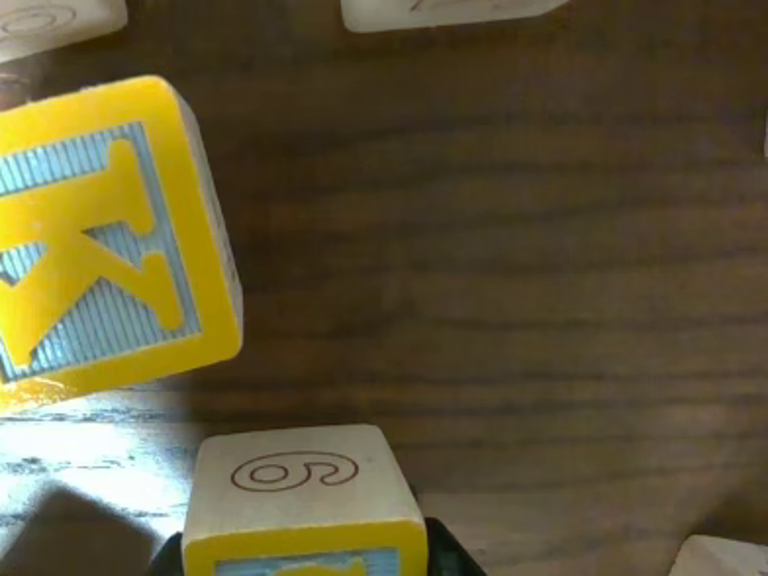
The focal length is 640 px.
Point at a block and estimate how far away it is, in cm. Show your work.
Pixel: (55, 198)
Edges: (29, 104), (106, 388)
Span in pixels = sqrt((106 - 29)**2 + (388 - 104)**2) = 294 px
True span ~ 3.0 cm
Depth = focal length * true span / span in pixels = 640 * 3.0 / 294 = 6.5 cm
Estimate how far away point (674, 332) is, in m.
0.106
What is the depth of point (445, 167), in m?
0.096
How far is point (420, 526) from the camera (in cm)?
7.6
